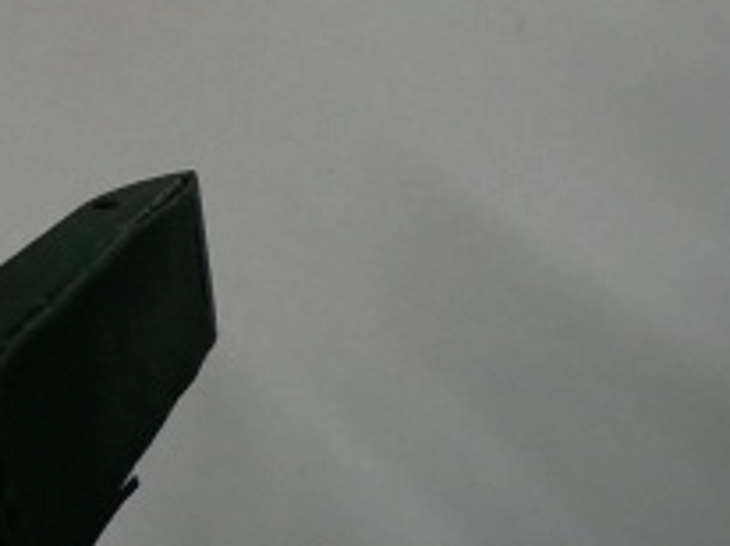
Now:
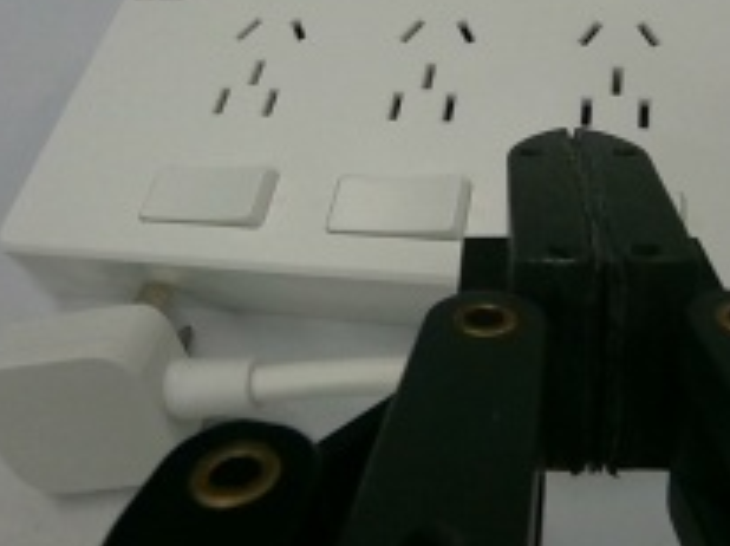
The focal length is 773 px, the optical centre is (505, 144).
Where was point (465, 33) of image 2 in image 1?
out of view
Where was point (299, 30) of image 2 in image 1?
out of view
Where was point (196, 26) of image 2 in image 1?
out of view
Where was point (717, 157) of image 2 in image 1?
out of view
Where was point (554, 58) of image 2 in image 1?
out of view
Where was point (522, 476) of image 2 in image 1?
on the gripper
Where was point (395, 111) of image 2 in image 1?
out of view
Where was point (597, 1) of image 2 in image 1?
out of view
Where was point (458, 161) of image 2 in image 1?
out of view
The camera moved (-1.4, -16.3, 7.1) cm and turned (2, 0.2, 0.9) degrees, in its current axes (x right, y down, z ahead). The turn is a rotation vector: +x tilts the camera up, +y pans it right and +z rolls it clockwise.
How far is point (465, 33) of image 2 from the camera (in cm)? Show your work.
Match in image 1: out of view, so can't triangulate
Depth by eye ≈ 19.1 cm
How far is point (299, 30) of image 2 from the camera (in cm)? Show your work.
Match in image 1: out of view, so can't triangulate
Depth by eye ≈ 19.7 cm
